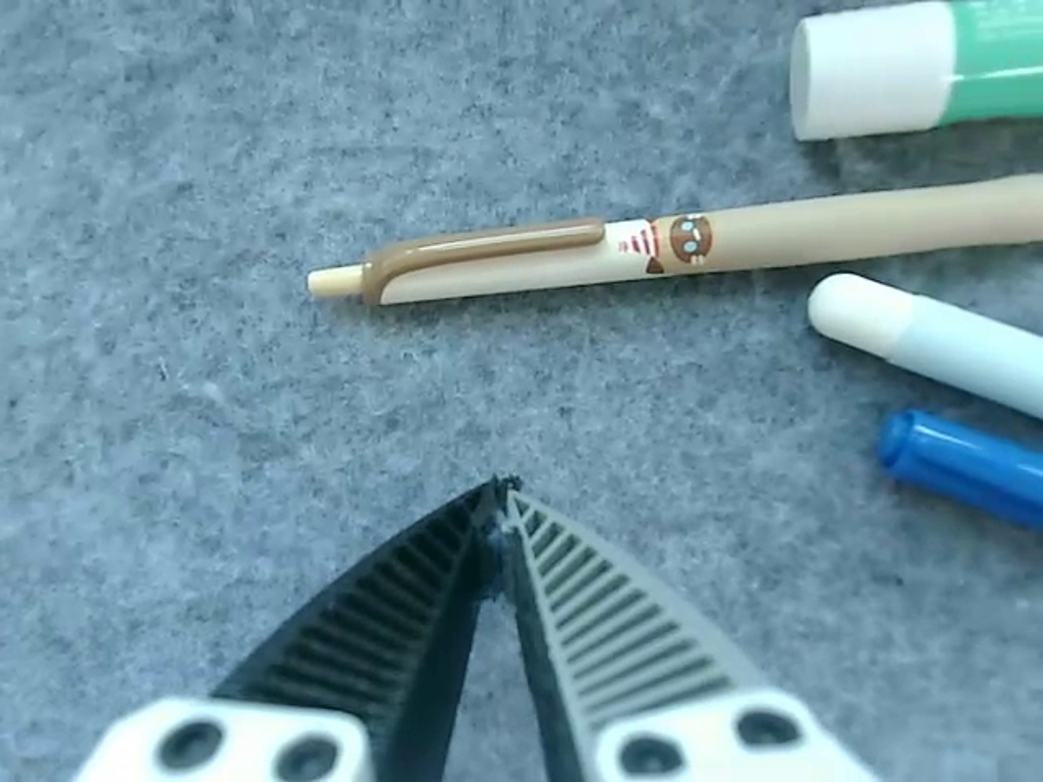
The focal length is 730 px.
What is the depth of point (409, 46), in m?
0.159
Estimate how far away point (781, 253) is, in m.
0.133
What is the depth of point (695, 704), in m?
0.079
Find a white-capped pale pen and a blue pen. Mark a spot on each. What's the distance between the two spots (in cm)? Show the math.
White-capped pale pen: pixel (929, 346), depth ≈ 12.6 cm
Blue pen: pixel (962, 468), depth ≈ 12.3 cm
Offset across the image ≈ 2.1 cm
Depth offset = 12.6 - 12.3 = 0.3 cm
Total distance = √(offset across the image² + depth offset²) = √(2.1² + 0.3²) = 2.1 cm
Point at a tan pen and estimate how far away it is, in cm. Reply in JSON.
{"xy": [685, 241], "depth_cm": 13.4}
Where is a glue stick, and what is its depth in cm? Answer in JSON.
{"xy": [913, 65], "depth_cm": 12.3}
